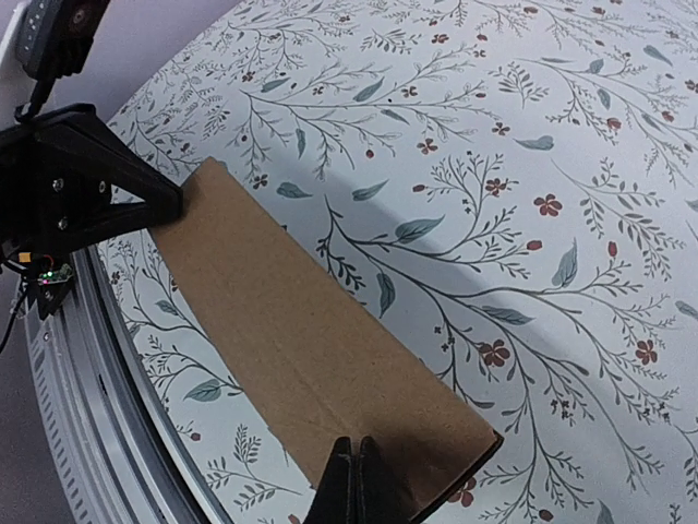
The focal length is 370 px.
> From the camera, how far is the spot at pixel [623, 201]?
18.7cm.
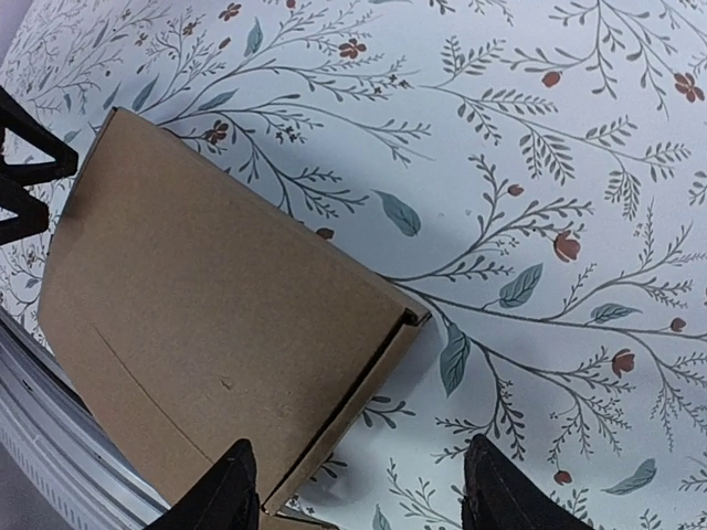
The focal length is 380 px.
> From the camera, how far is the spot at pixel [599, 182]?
13.8cm.
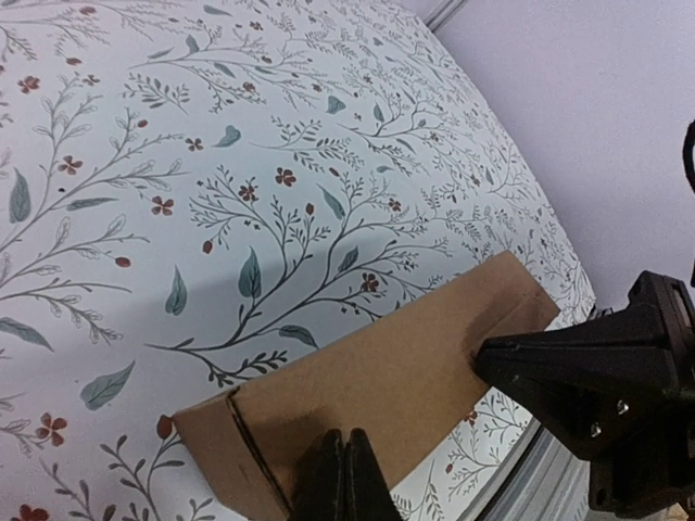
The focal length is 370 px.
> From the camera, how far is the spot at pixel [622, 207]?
54.9cm.
